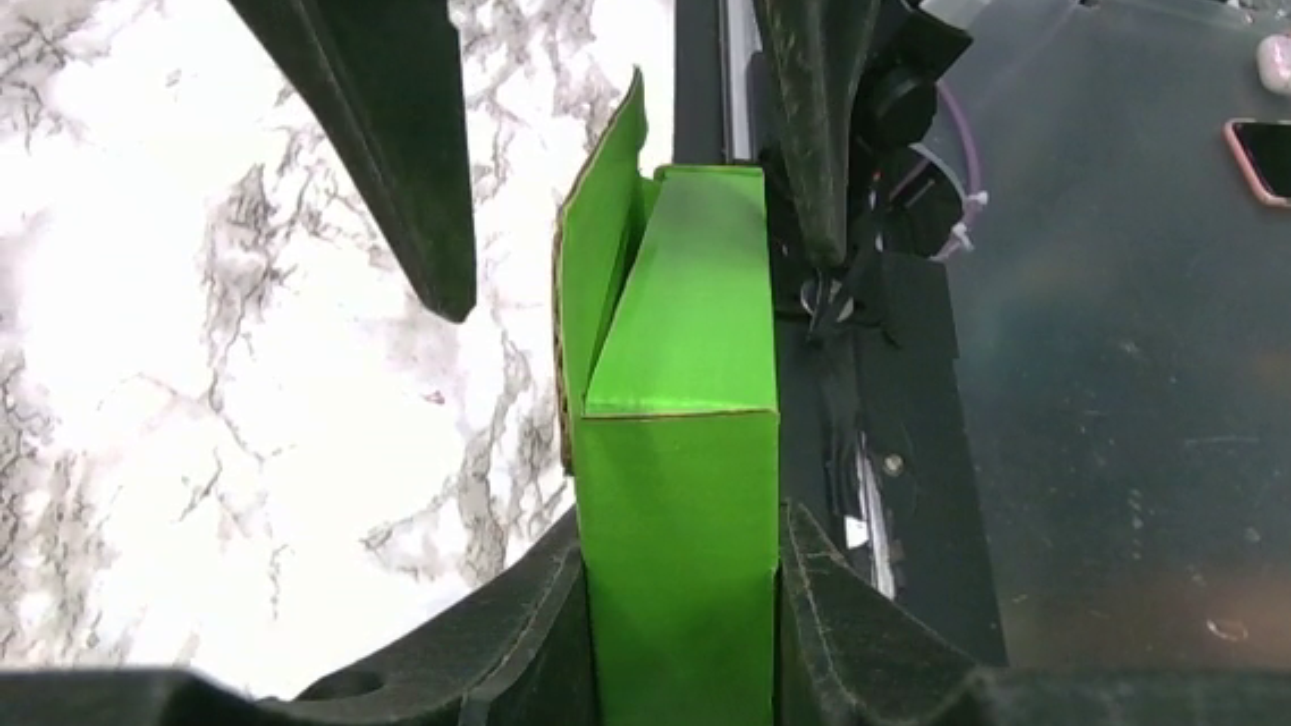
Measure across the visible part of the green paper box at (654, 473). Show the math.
Actual size ≈ 2.4 cm
Edge pixels: (576, 479), (776, 464)
Size in pixels = √((776 − 576)² + (479 − 464)²) = 201 px
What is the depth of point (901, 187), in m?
0.550
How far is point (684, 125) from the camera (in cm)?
52.4
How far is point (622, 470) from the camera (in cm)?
10.6
